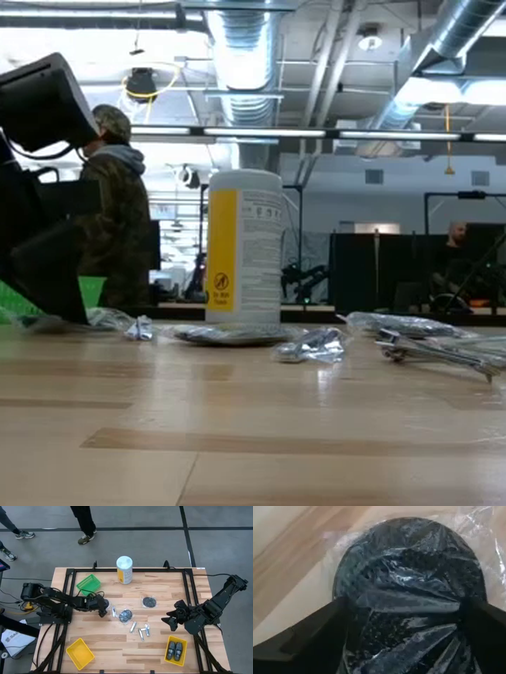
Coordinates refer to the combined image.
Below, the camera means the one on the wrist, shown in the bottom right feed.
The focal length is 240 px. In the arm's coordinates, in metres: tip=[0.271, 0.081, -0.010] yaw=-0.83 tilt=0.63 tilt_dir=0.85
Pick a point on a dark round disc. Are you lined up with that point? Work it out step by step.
Dark round disc: at (409, 582)
Spot straight below the gripper: (410, 608)
Offset right in the picture ≈ 0.000 m
Offset up in the picture ≈ 0.010 m
Picture right, in the arm's axes = (cos(yaw), sin(yaw)) = (cos(-0.83), sin(-0.83)) = (0.675, -0.738)
Picture up, in the arm's axes = (-sin(yaw), cos(yaw)) = (0.738, 0.675)
Move = offset right · picture right + offset up · picture up = 0.000 · (0.675, -0.738) + 0.010 · (0.738, 0.675) = (0.007, 0.007) m
New position = tip + move = (0.271, 0.081) + (0.007, 0.007) = (0.278, 0.088) m
Distance to move = √(0.007² + 0.007²) = 0.010 m
Lined up (within 0.02 m)? 0.010 < 0.02, so yes
